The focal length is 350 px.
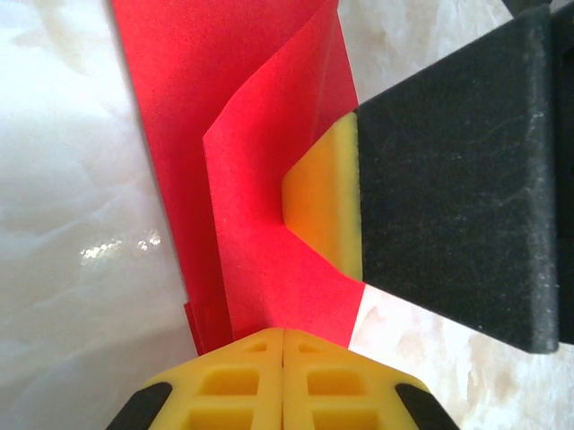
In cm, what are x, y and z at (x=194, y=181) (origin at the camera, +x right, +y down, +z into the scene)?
(-2.5, -1.1, 10.2)

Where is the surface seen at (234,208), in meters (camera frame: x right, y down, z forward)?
(-0.014, -0.003, 0.106)

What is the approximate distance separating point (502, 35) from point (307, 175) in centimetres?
4.9

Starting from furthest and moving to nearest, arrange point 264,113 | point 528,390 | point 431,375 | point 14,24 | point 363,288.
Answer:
point 528,390
point 431,375
point 363,288
point 264,113
point 14,24

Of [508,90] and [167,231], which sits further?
[167,231]

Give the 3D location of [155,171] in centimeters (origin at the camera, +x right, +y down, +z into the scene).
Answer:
(-3.4, -1.3, 9.7)

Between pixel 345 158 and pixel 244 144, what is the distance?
51 millimetres

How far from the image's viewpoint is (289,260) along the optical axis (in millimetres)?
119

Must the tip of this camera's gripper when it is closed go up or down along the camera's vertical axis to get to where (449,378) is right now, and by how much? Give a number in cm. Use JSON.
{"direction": "down", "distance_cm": 4.7}

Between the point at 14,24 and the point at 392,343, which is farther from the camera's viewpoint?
the point at 392,343

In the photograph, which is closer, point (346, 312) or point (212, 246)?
point (212, 246)

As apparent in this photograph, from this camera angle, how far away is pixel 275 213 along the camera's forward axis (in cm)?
11.7

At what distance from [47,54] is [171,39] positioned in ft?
0.11

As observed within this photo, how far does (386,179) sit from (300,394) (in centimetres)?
4.1

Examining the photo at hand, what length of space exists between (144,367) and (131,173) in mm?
51

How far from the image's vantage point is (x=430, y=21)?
0.636 feet

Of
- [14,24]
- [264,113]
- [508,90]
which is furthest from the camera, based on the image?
[264,113]

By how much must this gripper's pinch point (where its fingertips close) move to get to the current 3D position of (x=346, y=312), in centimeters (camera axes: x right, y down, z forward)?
(2.4, 0.2, 4.0)

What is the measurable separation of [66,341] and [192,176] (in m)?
0.05

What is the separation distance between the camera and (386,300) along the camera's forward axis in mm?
152

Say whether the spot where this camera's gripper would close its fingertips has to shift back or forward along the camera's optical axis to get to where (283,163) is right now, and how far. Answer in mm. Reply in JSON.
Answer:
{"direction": "forward", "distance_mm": 27}

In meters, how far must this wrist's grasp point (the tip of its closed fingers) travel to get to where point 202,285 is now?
0.03

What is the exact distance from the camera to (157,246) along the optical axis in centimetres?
9.6

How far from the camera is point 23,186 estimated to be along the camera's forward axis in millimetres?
79

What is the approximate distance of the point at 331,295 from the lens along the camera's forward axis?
12.9 cm

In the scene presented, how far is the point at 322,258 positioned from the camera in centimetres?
12.7

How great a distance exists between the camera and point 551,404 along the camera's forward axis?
255 mm
